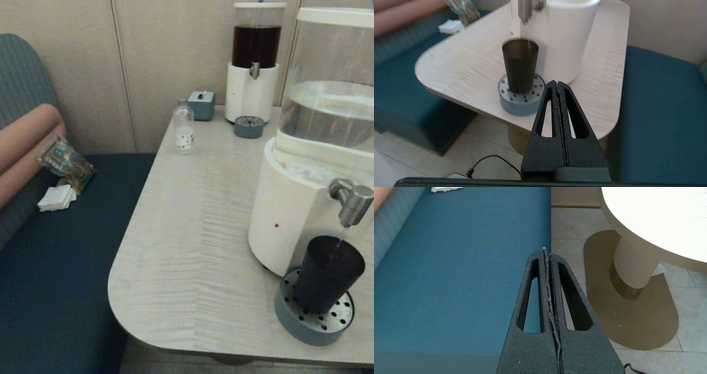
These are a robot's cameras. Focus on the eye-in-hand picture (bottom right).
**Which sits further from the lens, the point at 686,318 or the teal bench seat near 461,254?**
The point at 686,318.

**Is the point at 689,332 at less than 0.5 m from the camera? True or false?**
False.

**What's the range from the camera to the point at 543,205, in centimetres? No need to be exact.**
91 cm.

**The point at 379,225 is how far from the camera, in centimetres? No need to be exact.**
72 cm.

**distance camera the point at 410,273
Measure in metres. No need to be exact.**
0.70 m.

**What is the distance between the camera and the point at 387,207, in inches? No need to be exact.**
30 in.

